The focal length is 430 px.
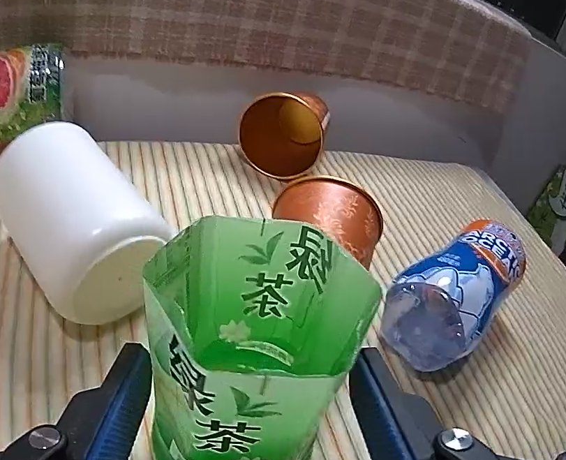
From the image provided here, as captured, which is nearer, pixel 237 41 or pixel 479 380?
pixel 479 380

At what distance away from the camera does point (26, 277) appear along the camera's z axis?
0.215 m

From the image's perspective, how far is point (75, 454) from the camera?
0.227ft

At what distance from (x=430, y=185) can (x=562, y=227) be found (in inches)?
18.96

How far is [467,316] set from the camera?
0.217m

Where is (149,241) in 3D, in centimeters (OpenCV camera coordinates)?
(-6.1, 0.5, 18.9)

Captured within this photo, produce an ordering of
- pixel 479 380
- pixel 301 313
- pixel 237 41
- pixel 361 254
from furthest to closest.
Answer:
pixel 237 41 → pixel 479 380 → pixel 361 254 → pixel 301 313

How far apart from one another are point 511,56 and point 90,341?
563 mm

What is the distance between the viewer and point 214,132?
0.417m

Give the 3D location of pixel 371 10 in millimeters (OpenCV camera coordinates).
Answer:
(91, -216, 380)

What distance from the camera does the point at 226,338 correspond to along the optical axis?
0.146m

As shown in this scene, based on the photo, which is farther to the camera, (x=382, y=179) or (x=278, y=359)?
(x=382, y=179)

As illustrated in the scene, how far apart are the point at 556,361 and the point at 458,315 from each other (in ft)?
0.555

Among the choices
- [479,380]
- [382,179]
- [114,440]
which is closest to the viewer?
[114,440]

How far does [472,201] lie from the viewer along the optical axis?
45.0 cm

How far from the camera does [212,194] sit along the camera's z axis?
0.321 m

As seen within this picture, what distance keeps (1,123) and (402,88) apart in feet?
1.343

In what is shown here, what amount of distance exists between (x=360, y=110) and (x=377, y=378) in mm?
409

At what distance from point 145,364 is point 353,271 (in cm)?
6.5

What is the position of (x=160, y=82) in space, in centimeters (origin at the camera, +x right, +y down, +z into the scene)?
(-10.8, -13.5, 36.2)

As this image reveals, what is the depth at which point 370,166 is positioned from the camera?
1.418 ft

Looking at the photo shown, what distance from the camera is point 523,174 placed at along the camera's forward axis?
2.283 feet

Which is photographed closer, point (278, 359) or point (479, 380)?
point (278, 359)
